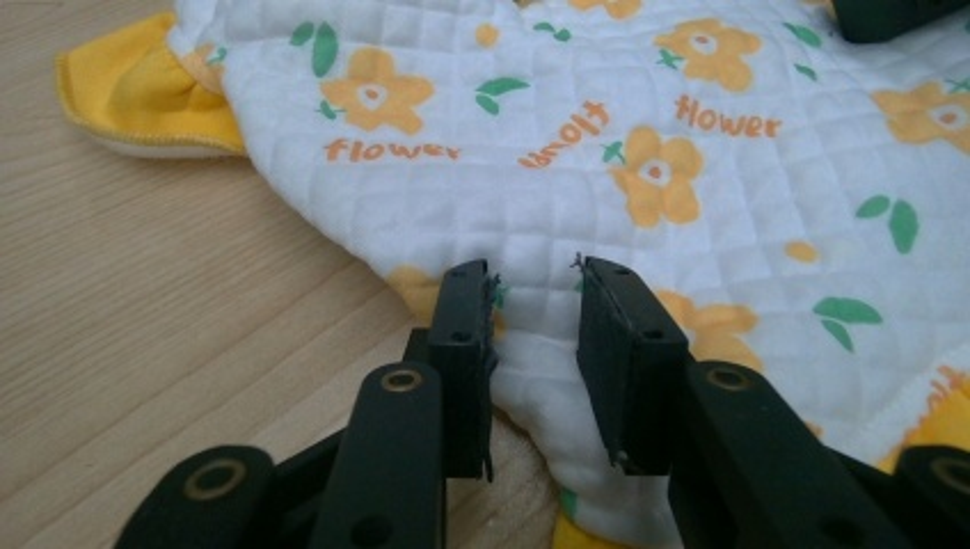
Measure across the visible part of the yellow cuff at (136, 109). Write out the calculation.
Real size ~ 3.1 cm
Endpoints: (88, 129), (206, 82)
Apparent size = sqrt((206 - 88)**2 + (129 - 82)**2) = 127 px
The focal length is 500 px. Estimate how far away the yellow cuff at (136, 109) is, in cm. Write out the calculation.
Depth = focal length * real size / apparent size = 500 * 3.1 / 127 = 12.2 cm
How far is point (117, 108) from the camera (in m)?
0.12
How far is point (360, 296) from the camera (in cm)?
12.0
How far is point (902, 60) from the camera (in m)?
0.14
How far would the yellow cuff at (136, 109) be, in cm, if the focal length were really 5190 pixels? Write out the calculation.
Depth = focal length * real size / apparent size = 5190 * 3.1 / 127 = 126.7 cm
